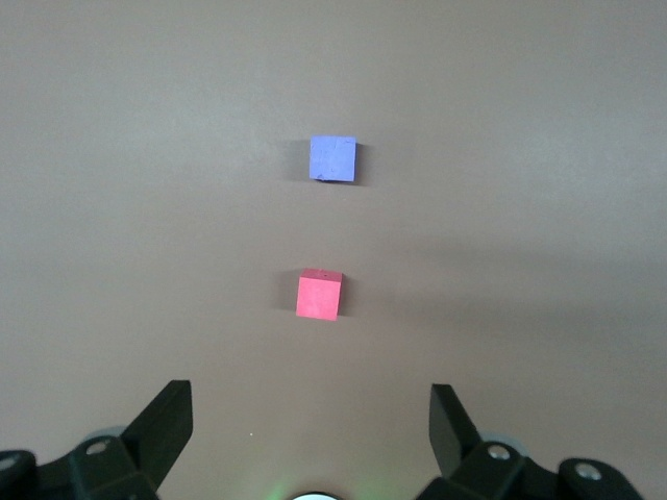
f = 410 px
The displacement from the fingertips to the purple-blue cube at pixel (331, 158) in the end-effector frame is 0 centimetres right, 16 centimetres up and 40 centimetres forward.
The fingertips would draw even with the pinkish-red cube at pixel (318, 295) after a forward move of 42 centimetres.
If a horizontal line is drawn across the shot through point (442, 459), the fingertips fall above it.
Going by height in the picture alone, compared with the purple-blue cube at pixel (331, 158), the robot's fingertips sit lower.
